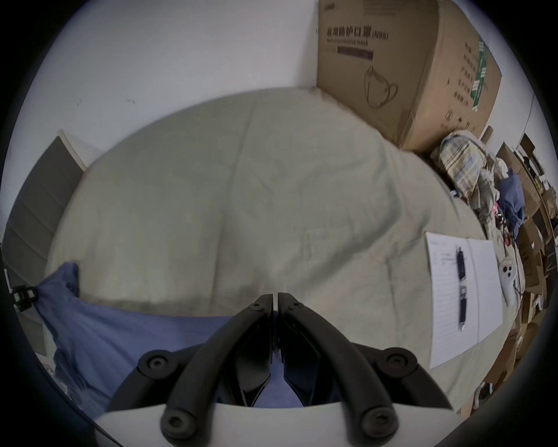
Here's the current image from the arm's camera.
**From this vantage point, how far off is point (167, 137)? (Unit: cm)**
37.4 cm.

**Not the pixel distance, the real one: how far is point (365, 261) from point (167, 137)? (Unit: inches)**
22.1 in.

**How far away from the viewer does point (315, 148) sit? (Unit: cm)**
29.3 cm.

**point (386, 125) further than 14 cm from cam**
Yes.

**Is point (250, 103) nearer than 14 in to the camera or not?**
No.

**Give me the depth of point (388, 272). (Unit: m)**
0.168 m.

